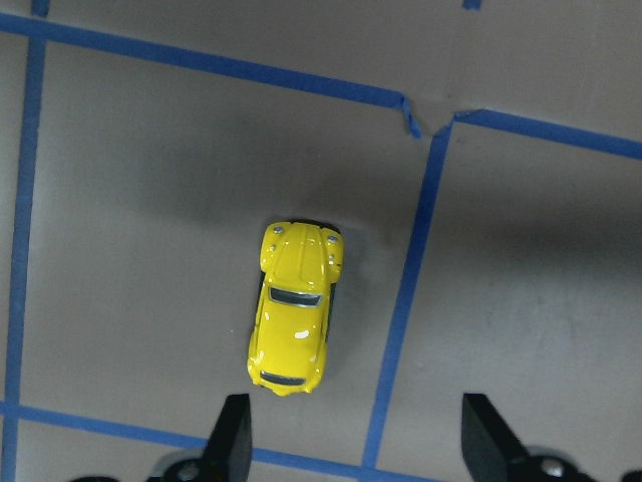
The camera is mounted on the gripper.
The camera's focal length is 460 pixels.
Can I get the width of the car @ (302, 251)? 0.043 metres.
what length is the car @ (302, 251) 0.105 metres.
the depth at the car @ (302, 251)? 0.261 metres.
